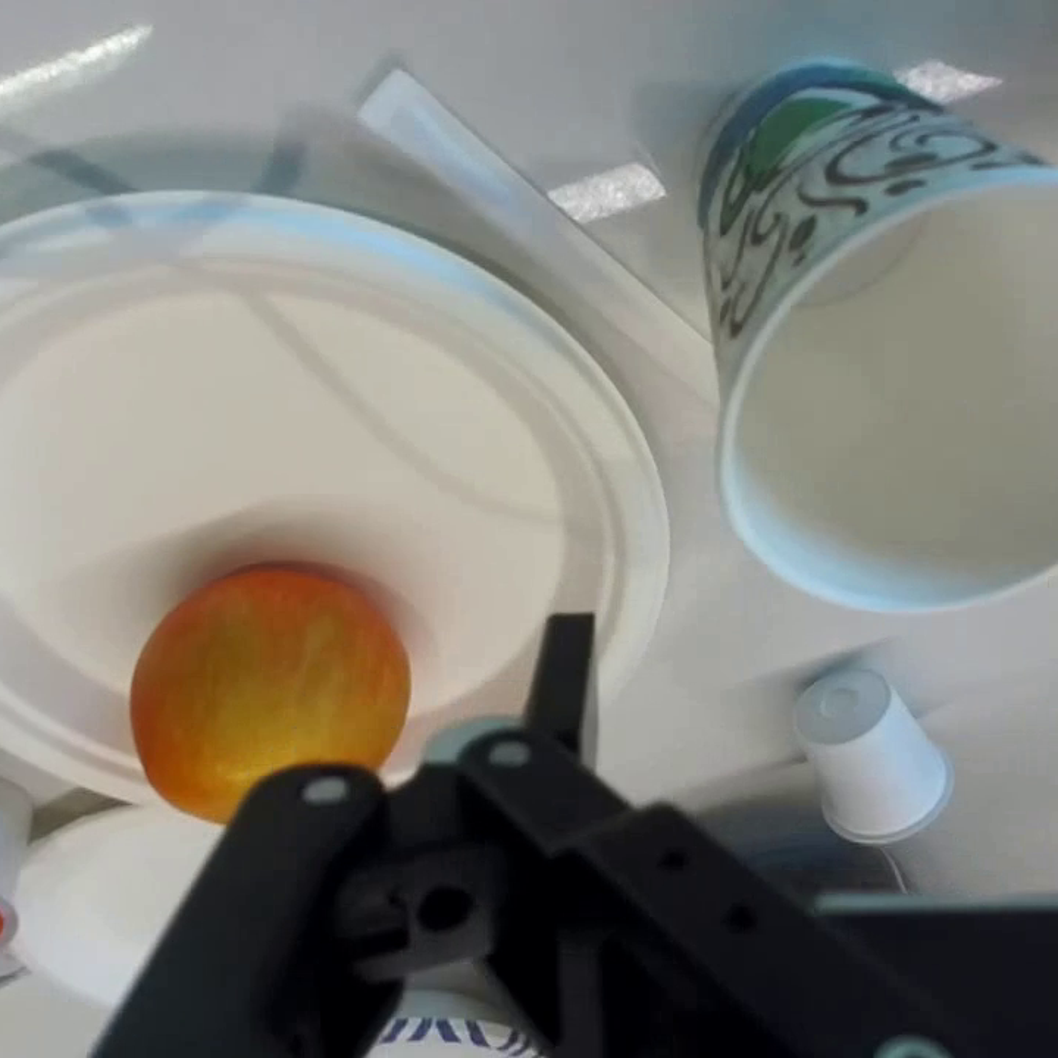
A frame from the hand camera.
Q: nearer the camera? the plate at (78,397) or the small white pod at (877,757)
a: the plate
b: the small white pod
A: a
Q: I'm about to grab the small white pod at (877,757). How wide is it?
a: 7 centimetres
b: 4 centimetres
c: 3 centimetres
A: b
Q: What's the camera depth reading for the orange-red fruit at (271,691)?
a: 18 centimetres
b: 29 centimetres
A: b
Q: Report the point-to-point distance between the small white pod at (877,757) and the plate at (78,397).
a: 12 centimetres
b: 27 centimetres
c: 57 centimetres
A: b
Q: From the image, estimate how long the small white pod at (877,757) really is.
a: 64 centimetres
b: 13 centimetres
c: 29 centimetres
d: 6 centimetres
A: d
